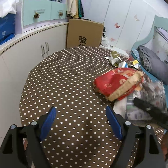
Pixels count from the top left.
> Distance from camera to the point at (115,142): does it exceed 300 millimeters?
No.
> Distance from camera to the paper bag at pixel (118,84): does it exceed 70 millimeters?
Yes.
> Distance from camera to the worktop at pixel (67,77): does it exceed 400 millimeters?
No.
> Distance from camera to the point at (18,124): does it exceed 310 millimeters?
Yes.
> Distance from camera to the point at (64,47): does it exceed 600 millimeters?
Yes.
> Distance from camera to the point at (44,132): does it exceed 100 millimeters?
No.
